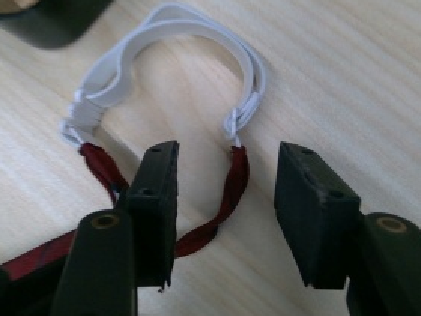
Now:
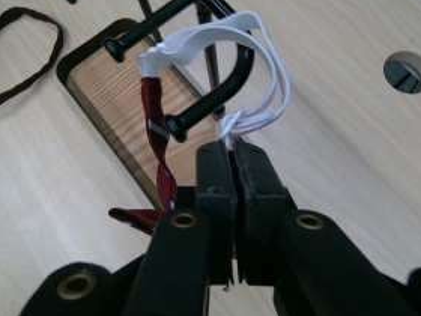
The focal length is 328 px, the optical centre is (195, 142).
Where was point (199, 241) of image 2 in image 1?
on the gripper
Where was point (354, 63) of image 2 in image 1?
out of view
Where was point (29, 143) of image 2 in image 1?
out of view
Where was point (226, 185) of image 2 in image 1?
on the gripper
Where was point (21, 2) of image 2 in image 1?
out of view
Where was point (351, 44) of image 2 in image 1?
out of view
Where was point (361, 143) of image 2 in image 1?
out of view
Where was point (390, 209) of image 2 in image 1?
out of view
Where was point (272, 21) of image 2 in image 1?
out of view
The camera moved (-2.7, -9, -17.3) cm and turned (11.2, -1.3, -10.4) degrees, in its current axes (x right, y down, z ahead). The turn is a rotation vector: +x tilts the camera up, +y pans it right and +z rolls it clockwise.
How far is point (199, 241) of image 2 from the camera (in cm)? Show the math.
In image 1: it moves with the camera, so can't triangulate
Depth ≈ 6.4 cm
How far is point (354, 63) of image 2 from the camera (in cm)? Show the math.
In image 1: out of view, so can't triangulate
Depth ≈ 34.4 cm
